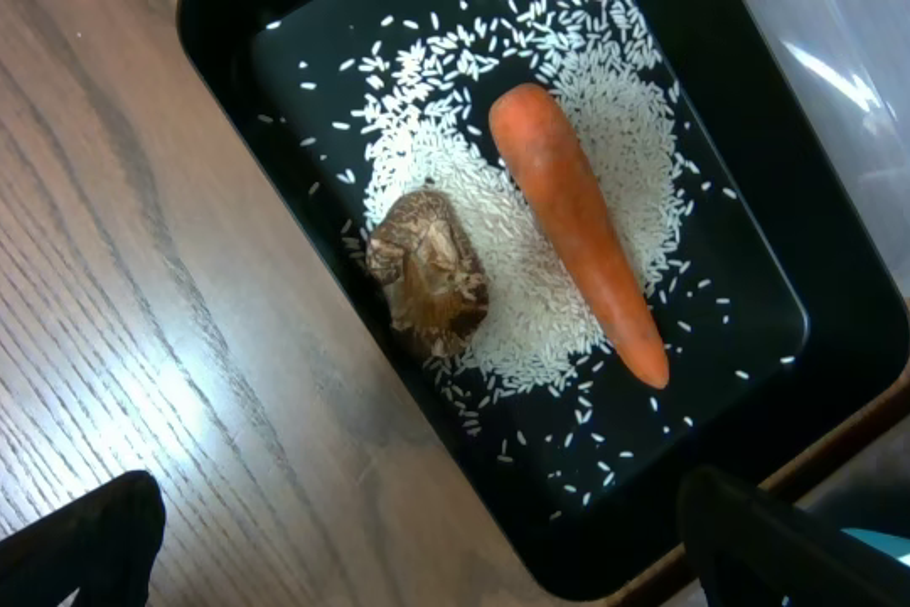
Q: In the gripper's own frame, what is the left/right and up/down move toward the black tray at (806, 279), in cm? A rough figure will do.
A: Right: 18 centimetres, then down: 3 centimetres
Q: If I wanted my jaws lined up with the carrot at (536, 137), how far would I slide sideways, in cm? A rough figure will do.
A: Right: 4 centimetres
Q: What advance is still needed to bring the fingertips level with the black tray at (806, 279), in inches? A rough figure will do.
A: 6 inches
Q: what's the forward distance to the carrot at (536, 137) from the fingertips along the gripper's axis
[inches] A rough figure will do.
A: 6 inches
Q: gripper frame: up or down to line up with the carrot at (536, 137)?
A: Up
